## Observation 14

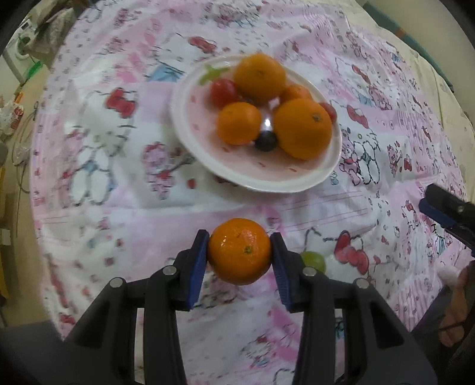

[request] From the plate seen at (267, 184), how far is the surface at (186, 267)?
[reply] around 10 cm
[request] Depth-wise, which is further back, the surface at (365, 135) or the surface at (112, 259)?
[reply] the surface at (365, 135)
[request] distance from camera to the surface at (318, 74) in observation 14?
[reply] around 24 cm
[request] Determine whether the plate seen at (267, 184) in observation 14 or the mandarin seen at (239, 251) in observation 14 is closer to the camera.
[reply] the mandarin
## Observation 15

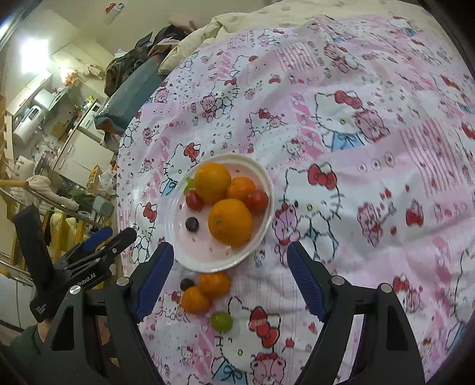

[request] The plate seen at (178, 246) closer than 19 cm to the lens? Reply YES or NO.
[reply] NO
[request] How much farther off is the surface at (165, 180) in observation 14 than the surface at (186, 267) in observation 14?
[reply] around 7 cm
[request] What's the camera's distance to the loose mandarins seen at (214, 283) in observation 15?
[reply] around 22 cm
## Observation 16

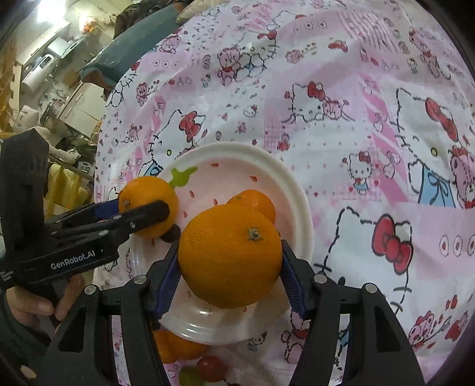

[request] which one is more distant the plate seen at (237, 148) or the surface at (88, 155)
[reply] the surface at (88, 155)
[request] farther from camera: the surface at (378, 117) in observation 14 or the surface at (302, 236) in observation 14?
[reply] the surface at (378, 117) in observation 14
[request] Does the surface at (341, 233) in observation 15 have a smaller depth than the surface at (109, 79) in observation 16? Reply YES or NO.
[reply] YES
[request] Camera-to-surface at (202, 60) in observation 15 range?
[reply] around 52 cm
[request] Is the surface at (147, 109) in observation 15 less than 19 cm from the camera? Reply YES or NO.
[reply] NO
